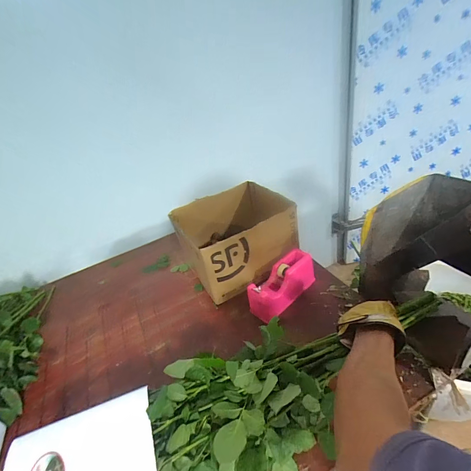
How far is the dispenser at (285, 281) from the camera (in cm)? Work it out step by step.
Endpoints: (250, 311), (312, 260)
Actual size ≈ 21.8 cm
Size in the image = sqrt((312 - 250)^2 + (311 - 260)^2) = 80 px
Focal length ≈ 290 px
Distance from the camera = focal length * actual size / size in the image = 290 * 21.8 / 80 = 79.0 cm
